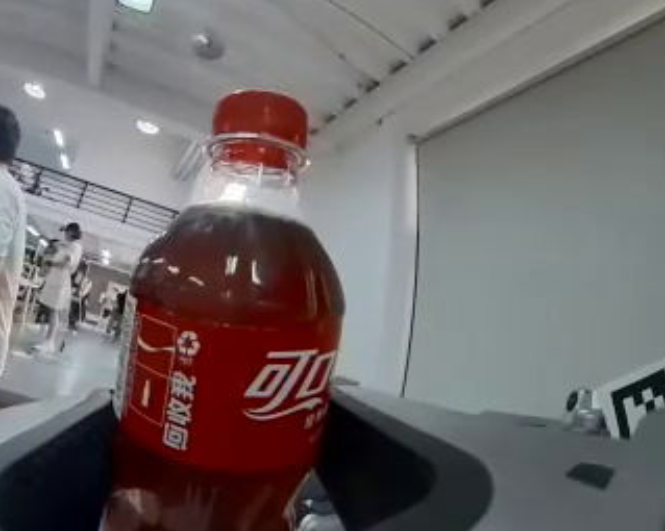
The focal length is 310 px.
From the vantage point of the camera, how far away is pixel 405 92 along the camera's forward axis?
1.884 metres

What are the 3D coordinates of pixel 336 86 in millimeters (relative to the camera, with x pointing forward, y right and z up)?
(2085, 93, 1246)

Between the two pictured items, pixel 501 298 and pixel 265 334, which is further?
pixel 501 298

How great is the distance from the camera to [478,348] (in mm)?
1571

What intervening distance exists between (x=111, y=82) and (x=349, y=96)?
1.822 meters

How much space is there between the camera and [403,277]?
1887mm

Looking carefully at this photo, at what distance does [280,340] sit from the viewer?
0.082 meters

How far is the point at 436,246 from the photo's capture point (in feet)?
6.201

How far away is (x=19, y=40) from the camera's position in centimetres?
123.3

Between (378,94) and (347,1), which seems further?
(378,94)

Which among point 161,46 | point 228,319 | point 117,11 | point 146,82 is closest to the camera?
point 228,319

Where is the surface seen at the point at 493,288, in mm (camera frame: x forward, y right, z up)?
(1587, 782, -115)

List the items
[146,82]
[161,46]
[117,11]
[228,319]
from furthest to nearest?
[146,82] → [161,46] → [117,11] → [228,319]

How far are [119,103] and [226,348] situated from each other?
260.6 cm

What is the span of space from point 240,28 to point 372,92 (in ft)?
3.262

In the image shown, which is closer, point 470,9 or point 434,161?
point 470,9

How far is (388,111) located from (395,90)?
0.151 m

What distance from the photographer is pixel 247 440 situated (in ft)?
0.262

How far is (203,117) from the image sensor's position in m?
2.226

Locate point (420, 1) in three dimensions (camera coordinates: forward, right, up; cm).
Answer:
(142.9, 57.0, 135.2)

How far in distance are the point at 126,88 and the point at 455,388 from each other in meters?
2.896

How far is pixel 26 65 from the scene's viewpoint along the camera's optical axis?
1.302 meters

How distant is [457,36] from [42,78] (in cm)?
281.7
